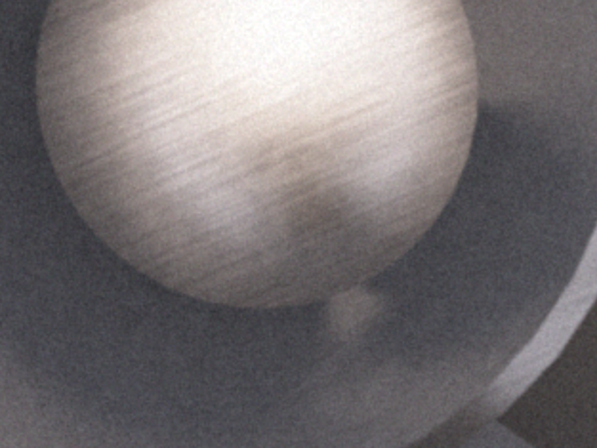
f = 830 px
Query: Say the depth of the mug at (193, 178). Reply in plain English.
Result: That's 6.2 inches.
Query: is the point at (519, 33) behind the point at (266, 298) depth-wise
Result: No
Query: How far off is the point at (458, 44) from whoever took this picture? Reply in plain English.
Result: It's 6.0 inches away.
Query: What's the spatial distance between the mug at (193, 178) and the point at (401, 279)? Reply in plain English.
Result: Around 1.7 inches, point to point.
